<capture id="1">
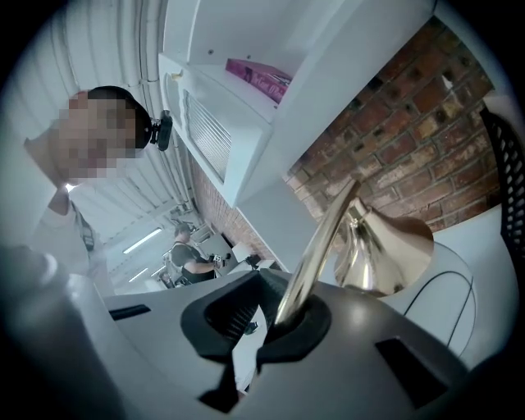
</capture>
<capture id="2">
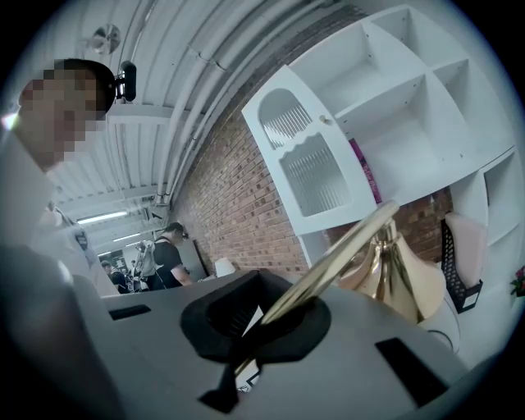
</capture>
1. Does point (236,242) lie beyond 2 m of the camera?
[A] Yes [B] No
B
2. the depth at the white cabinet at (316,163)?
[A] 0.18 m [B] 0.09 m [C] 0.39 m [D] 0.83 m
C
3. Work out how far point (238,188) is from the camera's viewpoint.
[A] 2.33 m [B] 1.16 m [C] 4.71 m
B
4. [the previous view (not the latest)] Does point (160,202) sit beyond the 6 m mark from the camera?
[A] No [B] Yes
A
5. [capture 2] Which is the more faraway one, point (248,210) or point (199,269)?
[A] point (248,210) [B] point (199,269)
B
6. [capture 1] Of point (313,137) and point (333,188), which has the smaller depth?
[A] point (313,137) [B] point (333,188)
A
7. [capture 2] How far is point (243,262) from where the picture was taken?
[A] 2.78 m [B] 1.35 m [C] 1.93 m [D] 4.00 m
B
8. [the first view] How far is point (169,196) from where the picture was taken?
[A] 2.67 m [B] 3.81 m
A
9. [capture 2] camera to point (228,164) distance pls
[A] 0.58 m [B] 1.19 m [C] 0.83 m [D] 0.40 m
B
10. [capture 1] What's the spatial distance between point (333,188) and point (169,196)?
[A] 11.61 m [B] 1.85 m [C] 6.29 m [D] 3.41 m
D
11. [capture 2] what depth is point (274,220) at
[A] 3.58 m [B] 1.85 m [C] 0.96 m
C
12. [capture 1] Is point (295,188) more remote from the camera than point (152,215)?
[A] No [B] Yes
A
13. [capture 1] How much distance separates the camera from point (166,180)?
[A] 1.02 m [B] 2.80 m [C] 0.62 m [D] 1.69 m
D
